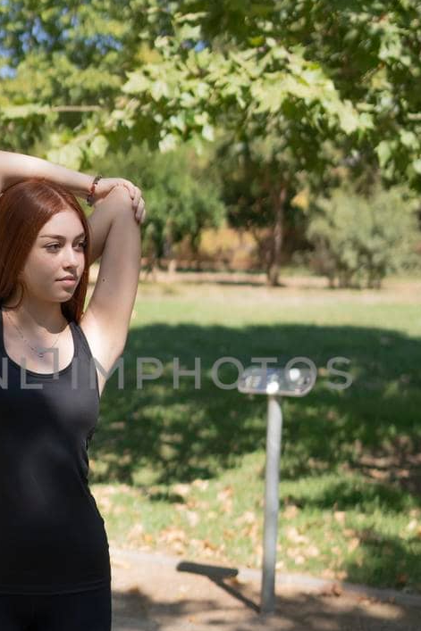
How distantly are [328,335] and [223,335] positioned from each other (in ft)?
5.74

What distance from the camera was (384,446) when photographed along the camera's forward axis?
1198 cm

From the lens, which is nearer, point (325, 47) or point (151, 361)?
point (325, 47)

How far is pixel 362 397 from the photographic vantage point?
14954 millimetres

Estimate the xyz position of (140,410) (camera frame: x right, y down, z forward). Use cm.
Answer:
(-74, 100, 1425)

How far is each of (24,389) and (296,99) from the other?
5.92 meters

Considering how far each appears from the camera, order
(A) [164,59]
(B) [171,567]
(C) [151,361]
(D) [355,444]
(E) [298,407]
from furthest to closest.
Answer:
(C) [151,361] → (E) [298,407] → (D) [355,444] → (A) [164,59] → (B) [171,567]

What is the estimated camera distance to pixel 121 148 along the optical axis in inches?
370

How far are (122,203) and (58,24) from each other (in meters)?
44.6

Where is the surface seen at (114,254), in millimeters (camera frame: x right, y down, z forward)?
(-235, -149, 3306)

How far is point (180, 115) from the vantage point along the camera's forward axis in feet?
28.7

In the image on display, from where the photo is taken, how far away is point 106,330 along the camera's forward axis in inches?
130

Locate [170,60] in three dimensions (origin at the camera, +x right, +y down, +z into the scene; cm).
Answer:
(-27, -171, 910)

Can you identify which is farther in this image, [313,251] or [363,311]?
[313,251]

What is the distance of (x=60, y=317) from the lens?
10.5ft

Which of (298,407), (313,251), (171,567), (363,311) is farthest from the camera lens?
(313,251)

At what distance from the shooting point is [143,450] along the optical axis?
11.8m

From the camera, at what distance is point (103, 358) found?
3269 millimetres

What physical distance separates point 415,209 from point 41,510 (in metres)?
35.5

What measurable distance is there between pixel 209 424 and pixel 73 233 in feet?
33.7

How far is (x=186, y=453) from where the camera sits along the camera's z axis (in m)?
11.7

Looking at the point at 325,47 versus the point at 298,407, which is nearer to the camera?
the point at 325,47

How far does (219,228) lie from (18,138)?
3182cm
